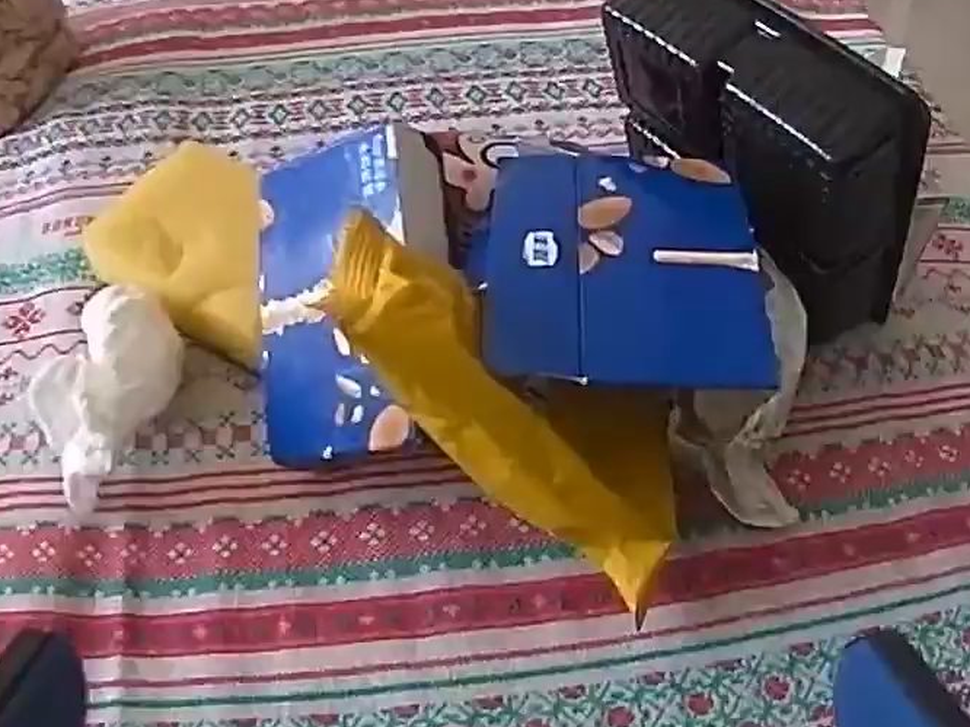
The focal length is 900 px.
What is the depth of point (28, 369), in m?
0.289
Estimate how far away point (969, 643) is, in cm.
22.1
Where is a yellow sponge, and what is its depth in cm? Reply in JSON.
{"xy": [175, 236], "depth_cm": 29.3}
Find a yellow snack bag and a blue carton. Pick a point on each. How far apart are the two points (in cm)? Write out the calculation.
Yellow snack bag: pixel (587, 474), depth ~ 20.6 cm
Blue carton: pixel (621, 270), depth ~ 22.2 cm
Gap in the image plane ~ 5.1 cm
Depth gap = 22.2 - 20.6 = 1.6 cm
Total distance = sqrt(gap in the image plane**2 + depth gap**2) = sqrt(5.1**2 + 1.6**2) = 5.3 cm
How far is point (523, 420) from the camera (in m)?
0.199
